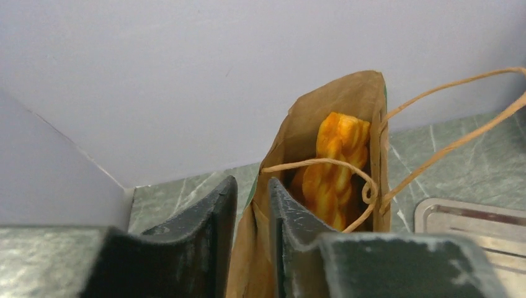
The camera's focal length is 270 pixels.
Sideways move to line up with the bag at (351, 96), please. A rough figure will do. -> 99 millimeters right
How far past the fingertips, in the pointing direction, is the metal tray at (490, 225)? A rough figure will do. -> 87 millimeters
What is the forward (approach-axis) distance from the jaw tips to the bag? A rough figure will do. -> 143 millimeters
Measure the sideways offset of the metal tray from the jaws. A rough figure will do. -> 347 millimeters right
